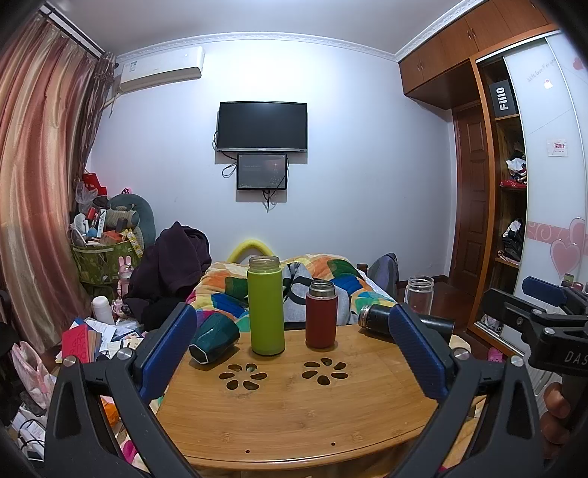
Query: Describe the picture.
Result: A cluttered bedroom with bottles on a wooden table, a bed with a colourful cover behind it, and screens on the far wall.
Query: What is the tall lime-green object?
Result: A bottle
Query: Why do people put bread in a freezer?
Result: Freezing bread keeps it from going mouldy, so it lasts longer.
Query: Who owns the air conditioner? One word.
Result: Unknown
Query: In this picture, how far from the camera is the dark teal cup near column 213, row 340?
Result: 0.348 m
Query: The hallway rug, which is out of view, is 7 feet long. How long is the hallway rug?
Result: 7 feet
